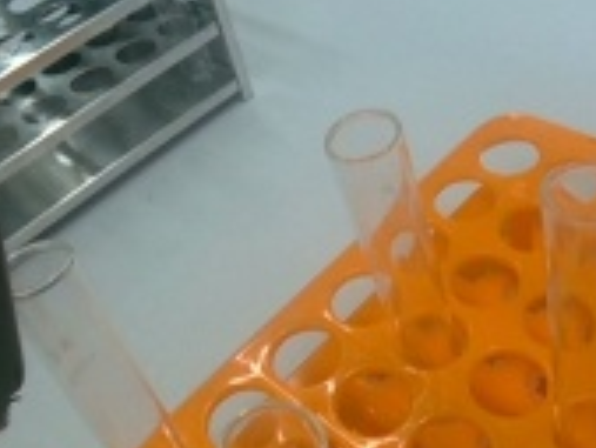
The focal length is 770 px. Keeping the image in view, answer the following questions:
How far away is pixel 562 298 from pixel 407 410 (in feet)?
0.197

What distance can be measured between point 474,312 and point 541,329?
1.7cm

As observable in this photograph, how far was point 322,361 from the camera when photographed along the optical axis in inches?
7.70

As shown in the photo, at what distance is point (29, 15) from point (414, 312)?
209 millimetres

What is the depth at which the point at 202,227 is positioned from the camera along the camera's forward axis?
0.307 meters

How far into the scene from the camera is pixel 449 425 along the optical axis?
172 mm

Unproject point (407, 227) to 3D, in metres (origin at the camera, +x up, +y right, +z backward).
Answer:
(-0.001, 0.022, -0.152)

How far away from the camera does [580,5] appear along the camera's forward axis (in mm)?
361

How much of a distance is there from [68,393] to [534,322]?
110mm

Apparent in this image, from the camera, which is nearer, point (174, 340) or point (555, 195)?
point (555, 195)

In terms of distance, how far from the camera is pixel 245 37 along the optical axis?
403 millimetres

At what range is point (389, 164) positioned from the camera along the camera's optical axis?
140mm

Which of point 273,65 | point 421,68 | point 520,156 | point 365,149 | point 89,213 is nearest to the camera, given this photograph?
point 365,149

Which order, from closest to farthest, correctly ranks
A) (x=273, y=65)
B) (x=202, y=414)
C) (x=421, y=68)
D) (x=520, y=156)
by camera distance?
(x=202, y=414)
(x=520, y=156)
(x=421, y=68)
(x=273, y=65)

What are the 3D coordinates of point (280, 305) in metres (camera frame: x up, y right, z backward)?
(-0.029, -0.006, -0.270)

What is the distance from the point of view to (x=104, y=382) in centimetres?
14.8

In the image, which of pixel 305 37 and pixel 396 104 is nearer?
pixel 396 104

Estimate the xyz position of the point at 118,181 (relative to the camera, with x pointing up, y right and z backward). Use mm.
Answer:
(18, -78, -338)

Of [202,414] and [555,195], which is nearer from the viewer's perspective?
[555,195]

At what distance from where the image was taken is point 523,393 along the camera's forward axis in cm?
17.7

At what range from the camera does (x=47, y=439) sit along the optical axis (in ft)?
0.822

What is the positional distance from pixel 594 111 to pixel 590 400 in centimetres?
18.7

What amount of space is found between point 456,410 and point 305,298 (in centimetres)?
5.3
